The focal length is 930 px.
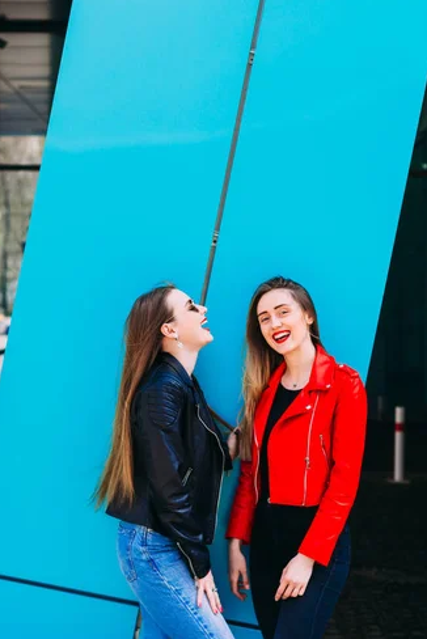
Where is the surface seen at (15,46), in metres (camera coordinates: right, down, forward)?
(-3.15, -4.33, 14.91)

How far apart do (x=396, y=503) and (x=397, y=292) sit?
668 centimetres

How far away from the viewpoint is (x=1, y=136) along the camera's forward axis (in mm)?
15822

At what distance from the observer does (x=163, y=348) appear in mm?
3135

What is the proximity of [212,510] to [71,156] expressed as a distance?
5.20ft

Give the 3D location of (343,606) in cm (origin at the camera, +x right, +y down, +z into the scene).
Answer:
(87, 191, 618)

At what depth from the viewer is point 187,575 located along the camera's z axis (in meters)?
2.99

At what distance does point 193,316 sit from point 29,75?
13.7m

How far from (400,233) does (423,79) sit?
12.2m

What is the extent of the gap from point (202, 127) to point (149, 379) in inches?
47.5

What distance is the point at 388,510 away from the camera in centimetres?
895

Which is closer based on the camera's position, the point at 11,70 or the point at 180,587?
the point at 180,587

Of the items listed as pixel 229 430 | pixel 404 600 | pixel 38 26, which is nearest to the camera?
pixel 229 430

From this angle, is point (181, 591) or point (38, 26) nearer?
point (181, 591)

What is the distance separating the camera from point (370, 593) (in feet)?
21.1

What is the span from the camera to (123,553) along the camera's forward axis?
10.0 ft

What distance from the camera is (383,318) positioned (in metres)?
15.4

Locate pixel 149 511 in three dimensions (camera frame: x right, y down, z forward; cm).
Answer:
(-20, 61, 296)

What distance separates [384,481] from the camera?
414 inches

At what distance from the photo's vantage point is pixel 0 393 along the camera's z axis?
12.4 feet

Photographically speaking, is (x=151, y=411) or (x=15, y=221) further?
(x=15, y=221)

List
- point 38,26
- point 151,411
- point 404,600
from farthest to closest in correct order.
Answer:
point 38,26 > point 404,600 > point 151,411

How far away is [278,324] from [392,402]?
40.8ft
